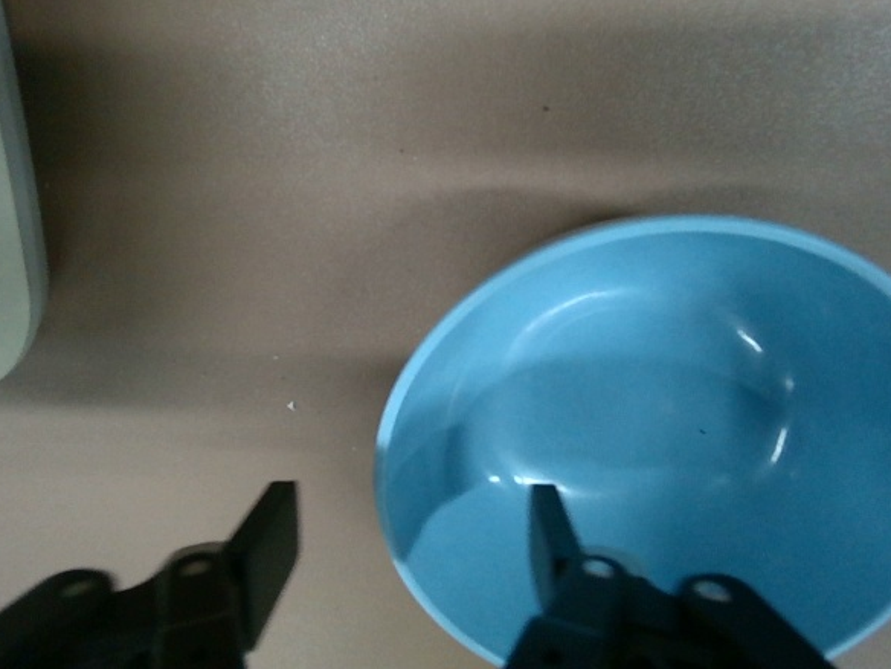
What distance along the pointing axis separates the jaws from the blue bowl at (713, 379)? Use cm. Reply in plain English. Answer: Approx. 1.2 cm.
Compute the x-y correction (tool frame, no approach) needed to point the gripper at the blue bowl at (713, 379). Use cm. Reply in plain English. Answer: Correction is 8.8 cm right and 4.1 cm up.
